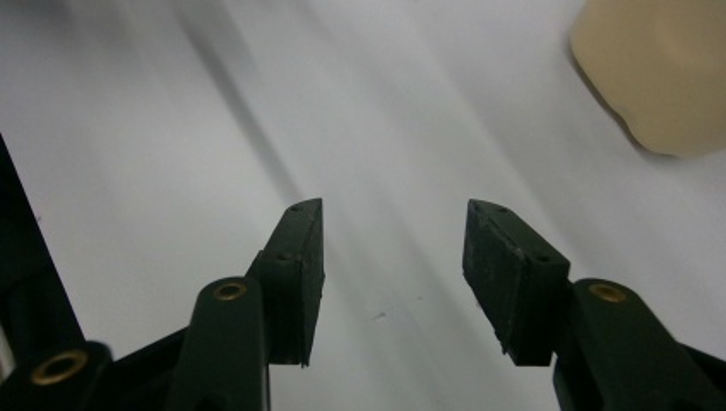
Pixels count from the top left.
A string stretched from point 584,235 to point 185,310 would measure 18.2 cm.
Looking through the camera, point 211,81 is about 18.9 cm away.
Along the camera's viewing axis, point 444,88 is 18.1 cm out.
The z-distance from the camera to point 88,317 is 17.0 cm.
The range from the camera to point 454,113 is 17.8 cm.
